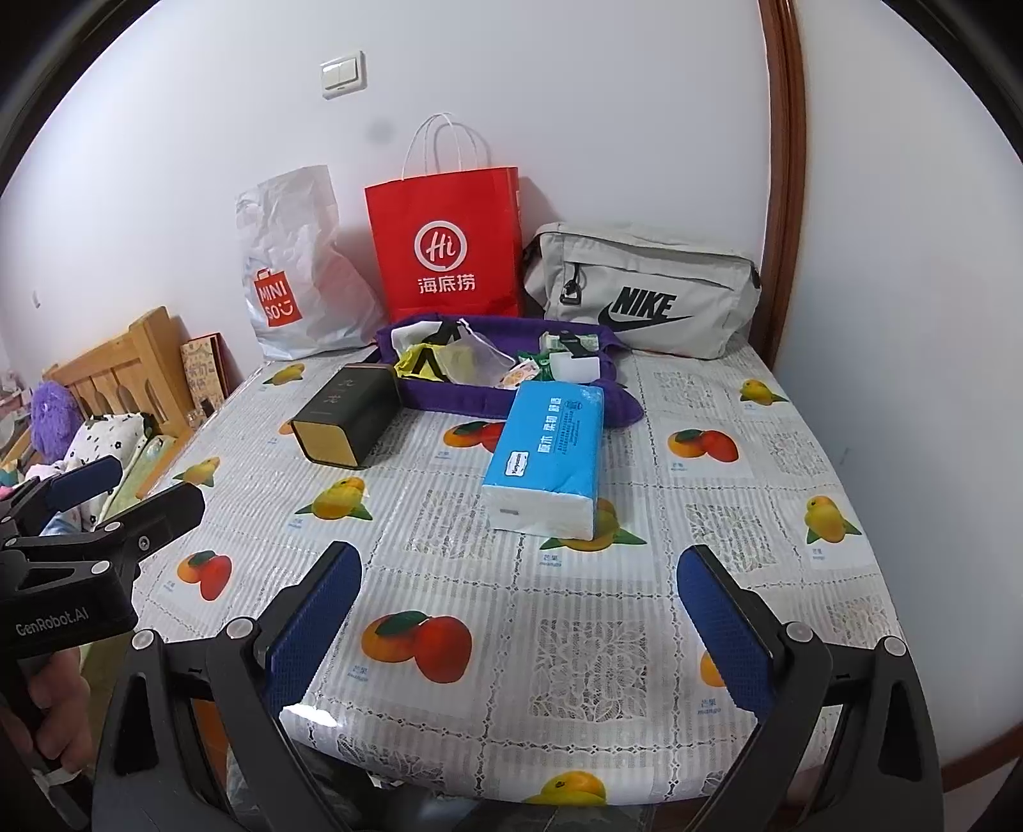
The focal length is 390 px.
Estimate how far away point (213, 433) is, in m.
0.470
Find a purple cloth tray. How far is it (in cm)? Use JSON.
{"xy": [513, 336], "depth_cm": 60.8}
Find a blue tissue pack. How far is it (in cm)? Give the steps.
Position in the image: (541, 475)
Edges: (493, 454), (598, 463)
Size in the image = sqrt((598 - 493)**2 + (463 - 454)**2) = 105 px
Physical size ~ 8.6 cm
Depth = focal length * physical size / size in the image = 390 * 8.6 / 105 = 31.9 cm
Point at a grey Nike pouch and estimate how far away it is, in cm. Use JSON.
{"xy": [665, 296], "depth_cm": 52.4}
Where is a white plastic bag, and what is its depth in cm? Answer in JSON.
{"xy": [307, 299], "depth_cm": 53.3}
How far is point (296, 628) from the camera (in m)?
0.069
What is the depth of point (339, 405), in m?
0.386
